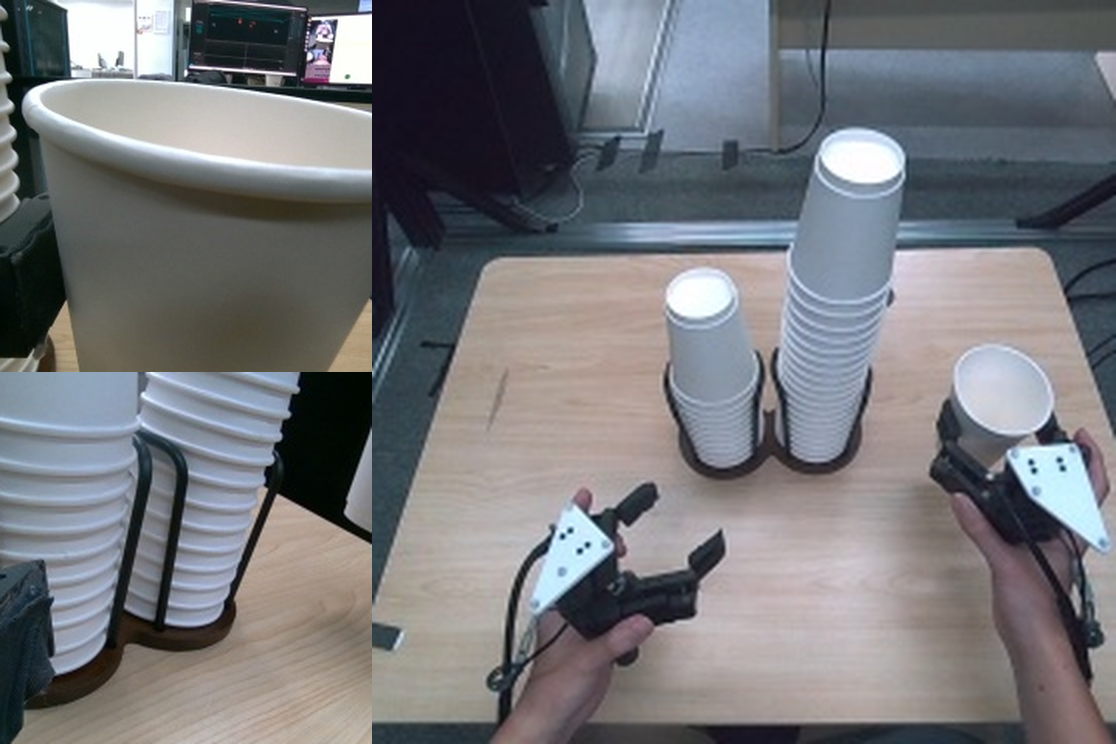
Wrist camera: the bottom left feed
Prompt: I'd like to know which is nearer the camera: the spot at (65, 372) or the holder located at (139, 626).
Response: That would be the spot at (65, 372).

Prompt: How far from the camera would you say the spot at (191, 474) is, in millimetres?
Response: Roughly 239 mm from the viewpoint.

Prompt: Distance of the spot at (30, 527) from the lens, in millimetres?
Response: 179 mm or so.

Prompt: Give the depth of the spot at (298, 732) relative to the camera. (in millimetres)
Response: 243 mm or so.

